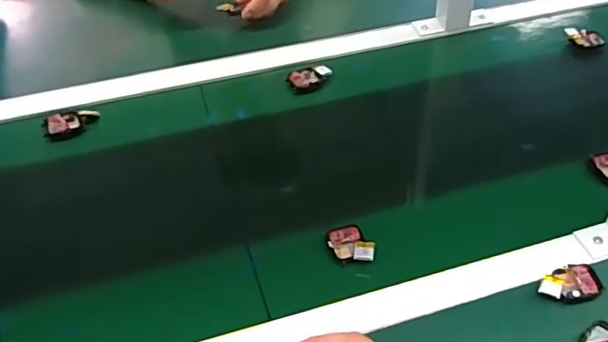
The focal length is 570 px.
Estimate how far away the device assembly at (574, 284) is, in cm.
55.8
